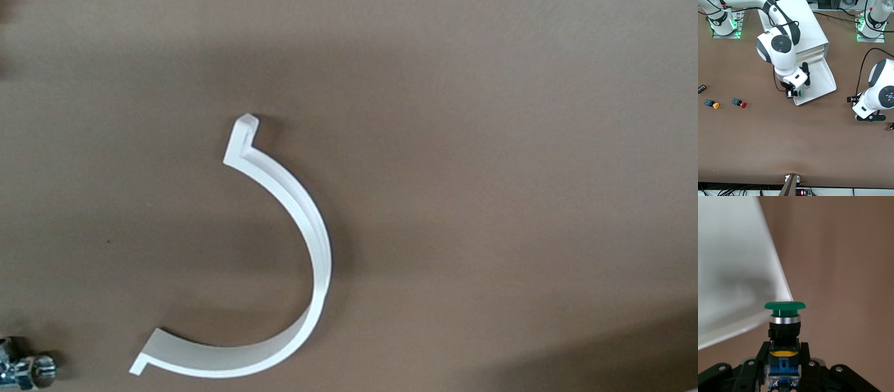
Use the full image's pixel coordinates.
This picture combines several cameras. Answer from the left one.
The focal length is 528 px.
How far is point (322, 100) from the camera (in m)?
0.294
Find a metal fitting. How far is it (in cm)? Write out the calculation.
Position in the image: (8, 365)
Endpoints: (9, 337), (11, 386)
Apparent span = √((11 − 9)² + (386 − 337)²) = 49 px
True span ≈ 3.6 cm
Distance from the camera = focal length × true span / apparent span = 528 × 3.6 / 49 = 38.8 cm
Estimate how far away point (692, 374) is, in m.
0.340
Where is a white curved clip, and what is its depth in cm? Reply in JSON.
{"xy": [320, 262], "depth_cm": 31.3}
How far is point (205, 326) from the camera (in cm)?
36.0
